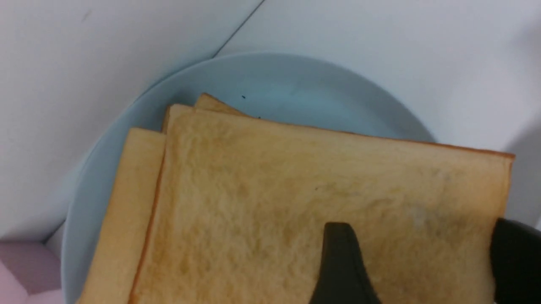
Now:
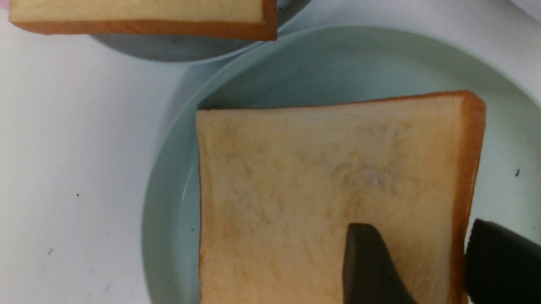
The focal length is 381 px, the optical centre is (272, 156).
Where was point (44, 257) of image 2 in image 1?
out of view
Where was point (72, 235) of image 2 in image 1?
out of view
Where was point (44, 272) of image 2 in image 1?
out of view
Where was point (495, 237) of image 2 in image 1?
on the gripper
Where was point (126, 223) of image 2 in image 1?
out of view
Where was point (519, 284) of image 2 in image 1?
on the gripper
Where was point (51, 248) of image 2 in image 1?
out of view
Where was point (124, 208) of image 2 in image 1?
out of view
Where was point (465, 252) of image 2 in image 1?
on the gripper
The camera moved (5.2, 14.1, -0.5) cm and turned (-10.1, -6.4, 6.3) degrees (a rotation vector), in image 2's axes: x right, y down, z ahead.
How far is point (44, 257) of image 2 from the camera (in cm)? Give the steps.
In image 1: out of view, so can't triangulate
Depth by eye ≈ 23.6 cm
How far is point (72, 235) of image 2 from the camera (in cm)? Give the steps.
In image 1: out of view, so can't triangulate
Depth by eye ≈ 22.9 cm
